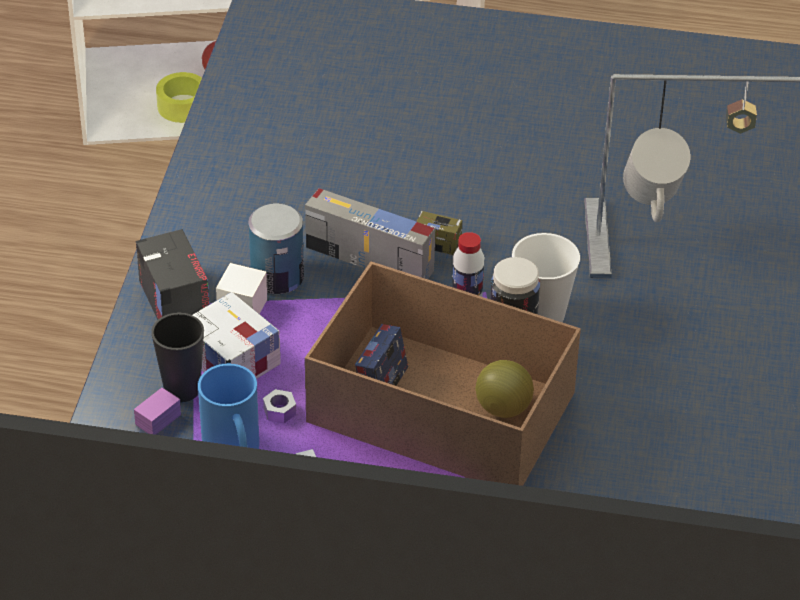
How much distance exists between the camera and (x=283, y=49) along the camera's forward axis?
3542 mm

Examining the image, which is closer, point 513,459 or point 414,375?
point 513,459

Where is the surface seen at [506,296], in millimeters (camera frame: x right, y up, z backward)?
(139, 5, -2960)

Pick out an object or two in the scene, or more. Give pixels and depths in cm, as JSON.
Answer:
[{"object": "nut", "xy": [279, 400], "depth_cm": 298.3}, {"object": "box", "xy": [238, 336], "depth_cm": 299.1}]

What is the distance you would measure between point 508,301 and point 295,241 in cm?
32.0

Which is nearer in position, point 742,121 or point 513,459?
point 513,459

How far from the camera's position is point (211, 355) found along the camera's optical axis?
9.801 ft

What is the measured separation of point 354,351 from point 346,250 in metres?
0.184

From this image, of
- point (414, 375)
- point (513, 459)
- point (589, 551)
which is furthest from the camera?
point (414, 375)

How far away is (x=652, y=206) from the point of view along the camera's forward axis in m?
3.142

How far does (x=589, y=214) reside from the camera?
3253 millimetres

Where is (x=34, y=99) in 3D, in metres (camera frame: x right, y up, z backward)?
(-0.755, 0.414, -4.675)

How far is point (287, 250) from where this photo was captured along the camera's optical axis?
3.085m

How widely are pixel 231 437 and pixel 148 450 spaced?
509 millimetres

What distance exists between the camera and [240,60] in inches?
138.61

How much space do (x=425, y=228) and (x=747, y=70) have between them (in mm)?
693

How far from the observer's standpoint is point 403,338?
307.8 centimetres

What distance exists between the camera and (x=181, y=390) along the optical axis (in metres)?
2.972
